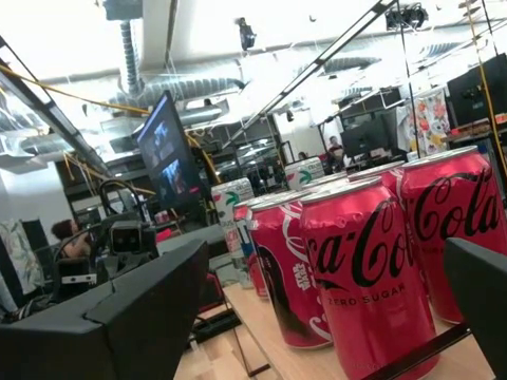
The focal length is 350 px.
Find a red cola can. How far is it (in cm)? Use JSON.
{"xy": [364, 265], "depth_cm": 19.2}
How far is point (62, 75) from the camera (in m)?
3.903
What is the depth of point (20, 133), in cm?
397.5
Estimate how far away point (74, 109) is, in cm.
427.1
